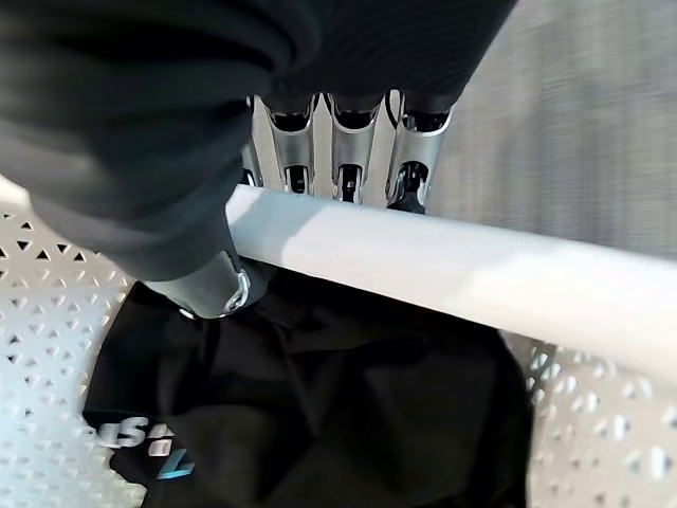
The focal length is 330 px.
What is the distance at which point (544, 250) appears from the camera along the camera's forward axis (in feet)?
0.27

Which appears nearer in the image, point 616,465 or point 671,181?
point 616,465

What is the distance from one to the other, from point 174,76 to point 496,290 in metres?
0.08

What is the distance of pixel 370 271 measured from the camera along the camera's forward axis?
0.295 ft

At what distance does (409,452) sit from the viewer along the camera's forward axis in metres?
0.13

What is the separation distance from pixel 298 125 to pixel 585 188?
1.833ft

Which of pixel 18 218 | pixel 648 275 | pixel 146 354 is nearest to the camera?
pixel 648 275

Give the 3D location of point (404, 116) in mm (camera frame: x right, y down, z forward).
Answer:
(28, -52, 114)

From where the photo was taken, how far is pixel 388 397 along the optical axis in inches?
5.17

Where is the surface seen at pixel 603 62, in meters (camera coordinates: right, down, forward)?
(0.398, -0.293, 0.468)

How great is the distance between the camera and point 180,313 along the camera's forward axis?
15.7 cm

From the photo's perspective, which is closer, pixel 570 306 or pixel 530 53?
pixel 570 306

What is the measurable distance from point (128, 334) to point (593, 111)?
25.03 inches

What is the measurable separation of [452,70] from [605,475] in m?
0.11

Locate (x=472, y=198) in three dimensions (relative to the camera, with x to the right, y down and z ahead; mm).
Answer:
(255, -122, 571)

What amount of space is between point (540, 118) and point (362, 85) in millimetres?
582

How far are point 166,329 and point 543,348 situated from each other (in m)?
0.15

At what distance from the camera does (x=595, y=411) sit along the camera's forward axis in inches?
3.67

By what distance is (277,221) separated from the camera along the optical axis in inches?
3.99

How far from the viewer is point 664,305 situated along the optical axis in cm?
7.2

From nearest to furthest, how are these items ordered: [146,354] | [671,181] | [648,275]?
[648,275] < [146,354] < [671,181]

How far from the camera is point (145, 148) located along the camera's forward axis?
48 mm

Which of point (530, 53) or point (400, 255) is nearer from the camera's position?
point (400, 255)
